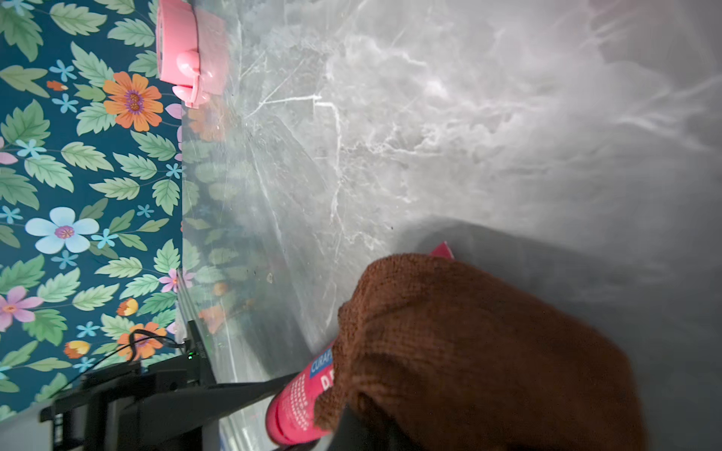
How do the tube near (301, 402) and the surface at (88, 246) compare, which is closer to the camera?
tube near (301, 402)
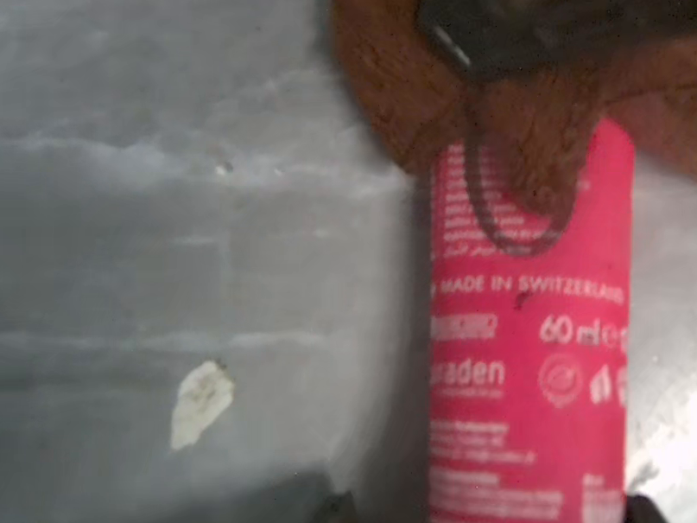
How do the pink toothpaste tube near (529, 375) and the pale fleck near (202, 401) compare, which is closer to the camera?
pink toothpaste tube
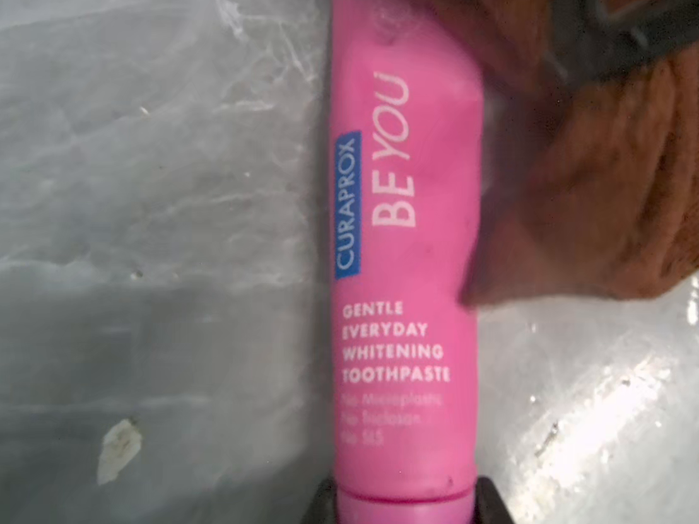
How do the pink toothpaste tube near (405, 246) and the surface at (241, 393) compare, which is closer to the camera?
pink toothpaste tube near (405, 246)
